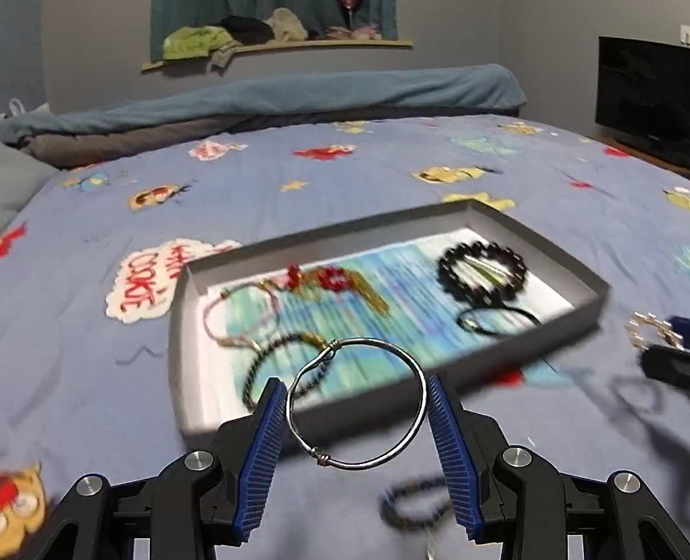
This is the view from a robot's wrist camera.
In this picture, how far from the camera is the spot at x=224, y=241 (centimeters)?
That's 41.7 cm.
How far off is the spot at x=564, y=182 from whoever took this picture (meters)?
Close to 0.540 m.
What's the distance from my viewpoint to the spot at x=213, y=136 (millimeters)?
Around 1022 mm.
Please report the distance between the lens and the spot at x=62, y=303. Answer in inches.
12.7 in.
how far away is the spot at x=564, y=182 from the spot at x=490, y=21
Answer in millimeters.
About 2281 mm.
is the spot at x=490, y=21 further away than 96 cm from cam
Yep.
